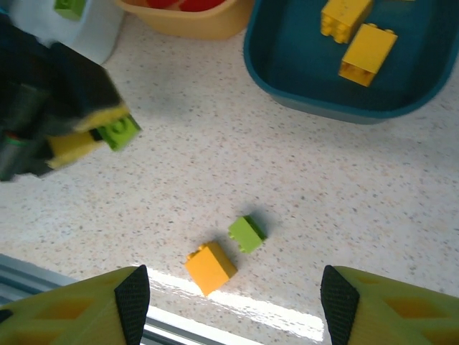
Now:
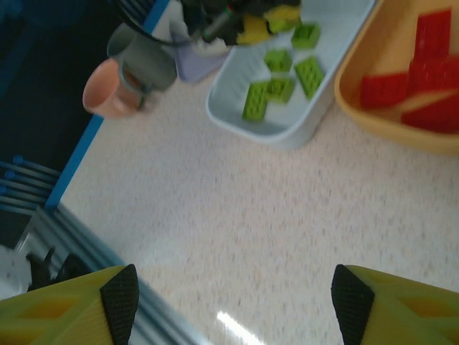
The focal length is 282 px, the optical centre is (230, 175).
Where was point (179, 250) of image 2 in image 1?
[11, 201]
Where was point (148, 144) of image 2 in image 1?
out of view
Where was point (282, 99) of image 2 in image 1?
[75, 12]
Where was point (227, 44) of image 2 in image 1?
out of view
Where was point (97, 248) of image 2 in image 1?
out of view
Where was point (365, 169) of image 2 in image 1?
[165, 68]
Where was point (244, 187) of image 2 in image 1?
hidden
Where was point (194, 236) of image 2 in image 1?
[24, 181]
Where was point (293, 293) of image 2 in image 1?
[125, 200]
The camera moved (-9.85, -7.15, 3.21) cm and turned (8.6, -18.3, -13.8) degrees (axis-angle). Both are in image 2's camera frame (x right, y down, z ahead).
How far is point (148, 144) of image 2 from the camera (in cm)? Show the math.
Same point in image 1: out of view, so can't triangulate
Estimated depth ~ 54.2 cm
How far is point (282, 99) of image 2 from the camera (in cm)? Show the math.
Same point in image 1: (75, 12)
Lens distortion: small
With the camera's turn undone = (75, 12) rotated by (-8.6, 18.3, 13.8) degrees = (214, 59)
Shift in x = 214 - 282 = -68 px
Pixels from centre = 214 - 230 = -16 px
Depth = (focal length * move right - pixels from centre * move ahead) / shift = (282 * (-9.85) - (-16) * 3.21) / (-68) = (-2777.7 - (-51.36)) / (-68) = -2726.34 / (-68) = 40.1 cm
